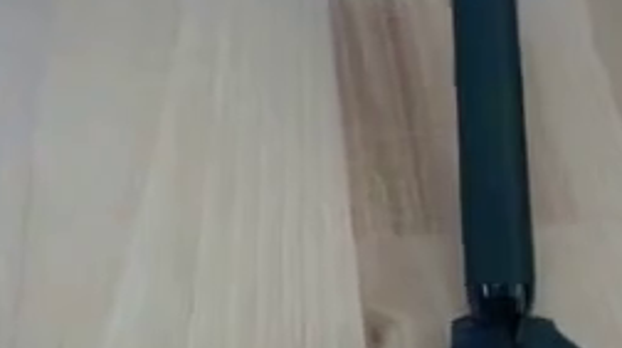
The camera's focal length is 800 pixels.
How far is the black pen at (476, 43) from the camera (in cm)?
12.9
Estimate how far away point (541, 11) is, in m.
0.148
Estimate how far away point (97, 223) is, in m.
0.120
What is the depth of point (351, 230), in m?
0.123
